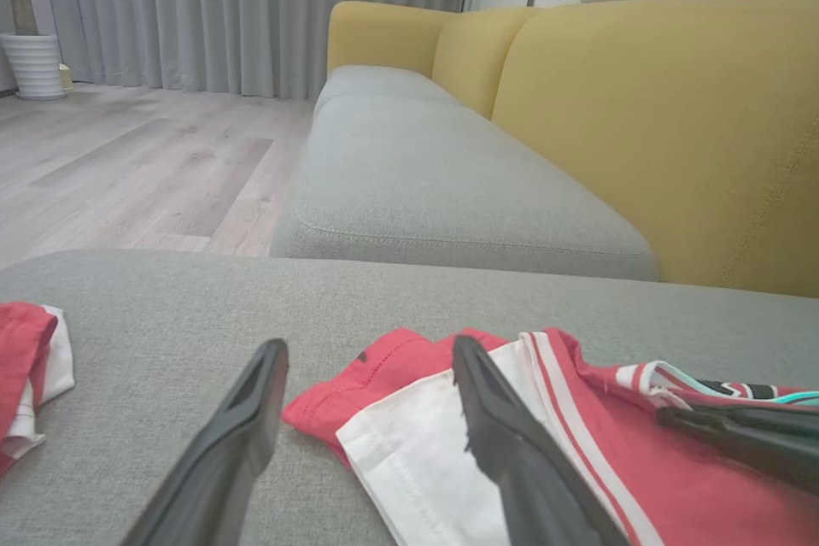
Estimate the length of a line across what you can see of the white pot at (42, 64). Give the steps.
Physical size ≈ 29.0 cm
Edges: (12, 68), (60, 62)
Size in pixels = sqrt((60 - 12)^2 + (68 - 62)^2) = 48 px
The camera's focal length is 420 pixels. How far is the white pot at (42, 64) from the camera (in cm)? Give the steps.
Distance from the camera = focal length * physical size / size in pixels = 420 * 29.0 / 48 = 253.8 cm
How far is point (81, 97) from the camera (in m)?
2.789
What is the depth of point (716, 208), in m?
0.559
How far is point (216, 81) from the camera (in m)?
3.361
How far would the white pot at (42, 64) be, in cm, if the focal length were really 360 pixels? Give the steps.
Distance from the camera = focal length * physical size / size in pixels = 360 * 29.0 / 48 = 217.5 cm
